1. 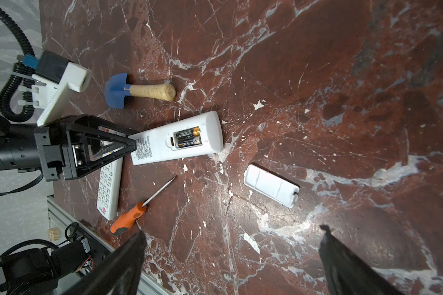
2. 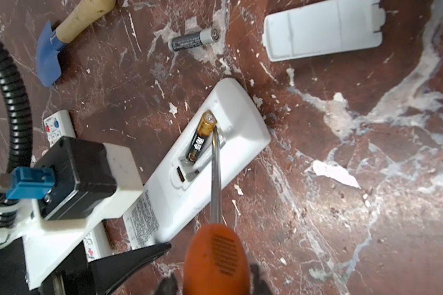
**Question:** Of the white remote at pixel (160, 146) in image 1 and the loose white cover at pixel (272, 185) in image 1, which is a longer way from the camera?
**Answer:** white remote

